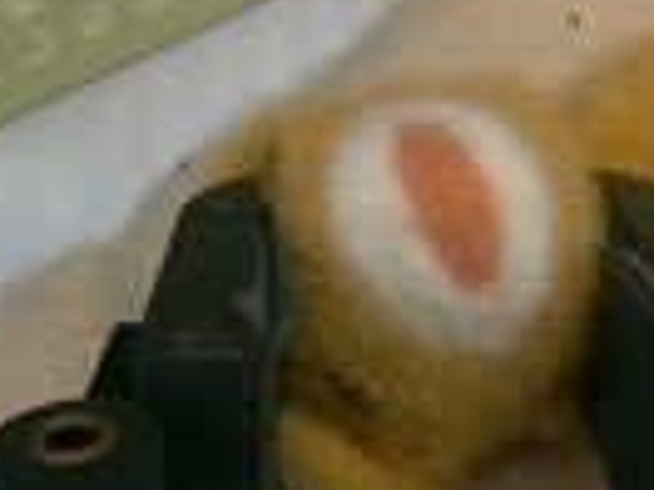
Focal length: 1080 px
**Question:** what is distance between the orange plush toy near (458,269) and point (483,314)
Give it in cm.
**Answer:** 0.4 cm

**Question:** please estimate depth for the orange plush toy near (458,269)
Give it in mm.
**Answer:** 92 mm

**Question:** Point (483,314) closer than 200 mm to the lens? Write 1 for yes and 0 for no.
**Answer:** 1

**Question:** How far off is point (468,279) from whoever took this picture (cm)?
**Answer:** 9.1 cm

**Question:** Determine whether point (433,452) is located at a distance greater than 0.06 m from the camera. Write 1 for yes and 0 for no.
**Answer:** 1

